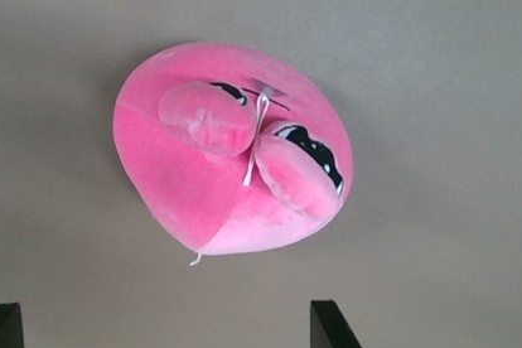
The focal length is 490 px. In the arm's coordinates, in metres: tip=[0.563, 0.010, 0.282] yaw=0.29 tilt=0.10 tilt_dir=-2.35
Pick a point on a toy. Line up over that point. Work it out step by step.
Toy: at (235, 149)
Spot straight below the gripper: (199, 194)
Gap right in the picture ≈ 0.022 m
Gap up in the picture ≈ 0.036 m
Picture right, in the arm's axes = (cos(yaw), sin(yaw)) = (cos(0.29), sin(0.29)) = (0.958, 0.286)
Picture up, in the arm's axes = (-sin(yaw), cos(yaw)) = (-0.286, 0.958)
Move = gap right × picture right + gap up × picture up = 0.022 × (0.958, 0.286) + 0.036 × (-0.286, 0.958) = (0.011, 0.041) m
Target = tip + move = (0.563, 0.010) + (0.011, 0.041) = (0.574, 0.051) m
Length of the move = √(0.011² + 0.041²) = 0.042 m
Lined up already (within 0.02 m)? 0.042 ≥ 0.02, so no
